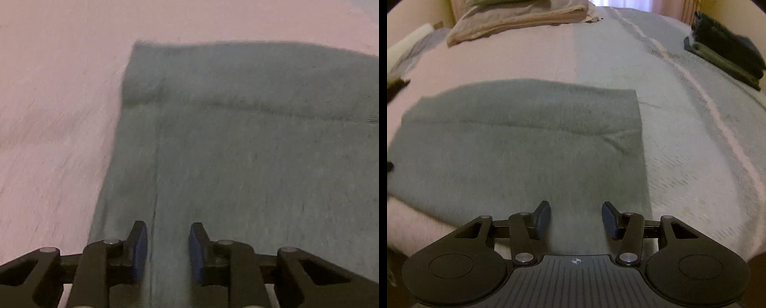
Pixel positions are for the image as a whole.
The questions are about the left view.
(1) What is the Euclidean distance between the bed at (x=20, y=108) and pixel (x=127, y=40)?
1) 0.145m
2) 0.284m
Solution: 1) 0.145m
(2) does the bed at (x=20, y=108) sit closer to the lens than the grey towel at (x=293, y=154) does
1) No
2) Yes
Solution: 1) No
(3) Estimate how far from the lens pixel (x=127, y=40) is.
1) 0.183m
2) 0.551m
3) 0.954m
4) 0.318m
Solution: 4) 0.318m
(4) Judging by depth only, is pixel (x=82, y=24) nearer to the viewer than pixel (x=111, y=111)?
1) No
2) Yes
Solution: 1) No
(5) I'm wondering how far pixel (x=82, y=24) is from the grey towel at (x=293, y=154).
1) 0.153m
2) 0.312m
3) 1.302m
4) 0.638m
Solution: 2) 0.312m
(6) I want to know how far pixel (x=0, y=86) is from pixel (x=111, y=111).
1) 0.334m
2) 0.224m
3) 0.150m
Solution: 3) 0.150m
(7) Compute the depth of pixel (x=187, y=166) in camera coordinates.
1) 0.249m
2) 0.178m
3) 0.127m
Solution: 2) 0.178m
